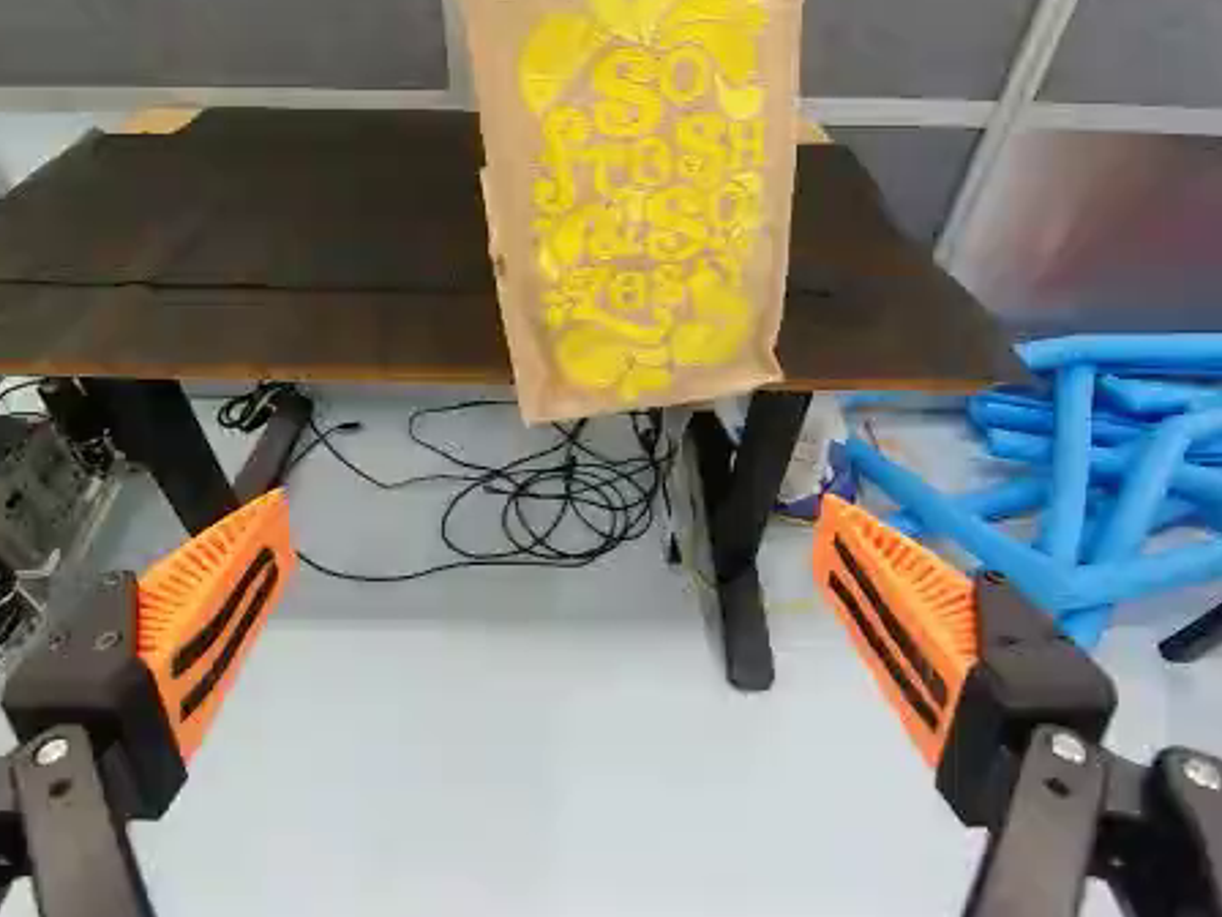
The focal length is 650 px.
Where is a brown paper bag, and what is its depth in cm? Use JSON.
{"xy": [634, 23], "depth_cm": 39.8}
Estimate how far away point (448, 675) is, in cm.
101.4
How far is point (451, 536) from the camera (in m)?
1.210
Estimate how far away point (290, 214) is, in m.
0.766
